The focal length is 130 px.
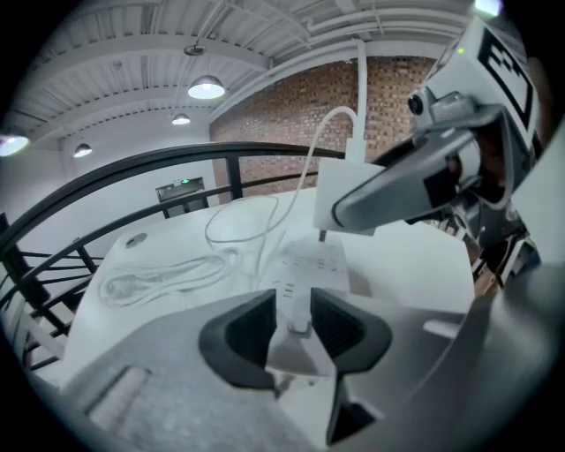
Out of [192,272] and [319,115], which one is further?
[319,115]

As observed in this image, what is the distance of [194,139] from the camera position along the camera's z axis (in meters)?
3.652

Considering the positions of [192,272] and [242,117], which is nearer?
[192,272]

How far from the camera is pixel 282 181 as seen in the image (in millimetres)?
2494

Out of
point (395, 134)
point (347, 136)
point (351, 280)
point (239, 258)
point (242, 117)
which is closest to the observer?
point (351, 280)

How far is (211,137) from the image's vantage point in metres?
3.928

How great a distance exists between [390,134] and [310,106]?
1.206 m

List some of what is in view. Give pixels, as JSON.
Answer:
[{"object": "charger", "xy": [343, 188]}]

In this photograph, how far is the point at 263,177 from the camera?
2797 mm

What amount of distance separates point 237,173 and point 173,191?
5.018 metres

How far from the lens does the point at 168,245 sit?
0.696 ft

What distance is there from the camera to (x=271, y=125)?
2.164 meters

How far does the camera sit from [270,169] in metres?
2.577

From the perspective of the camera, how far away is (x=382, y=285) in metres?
0.138

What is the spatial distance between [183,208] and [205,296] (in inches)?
220.71

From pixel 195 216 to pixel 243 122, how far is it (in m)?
3.374

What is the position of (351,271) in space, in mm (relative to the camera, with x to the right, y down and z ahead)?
(89, 65, 165)

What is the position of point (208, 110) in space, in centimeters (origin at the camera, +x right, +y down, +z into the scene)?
(-284.0, -413.6, 354.0)
